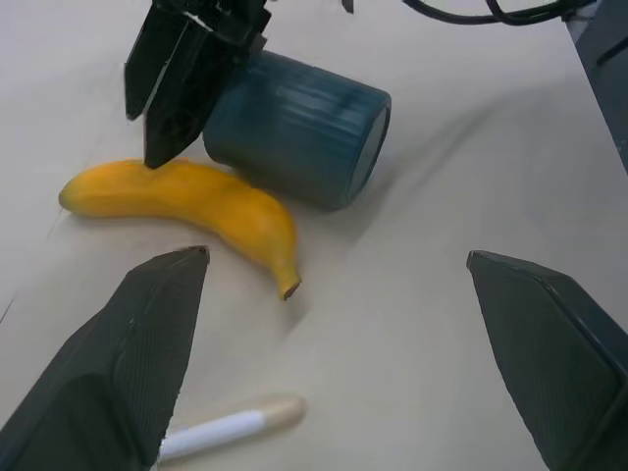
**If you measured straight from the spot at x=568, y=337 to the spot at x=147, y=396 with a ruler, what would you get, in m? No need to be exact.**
0.07 meters

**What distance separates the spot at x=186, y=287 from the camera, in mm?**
84 millimeters

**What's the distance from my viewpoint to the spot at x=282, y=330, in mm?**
218 millimeters

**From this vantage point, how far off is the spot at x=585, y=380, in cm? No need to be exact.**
6 centimeters

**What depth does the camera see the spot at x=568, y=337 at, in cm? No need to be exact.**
7 centimeters

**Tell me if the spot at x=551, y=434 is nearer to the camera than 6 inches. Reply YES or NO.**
YES

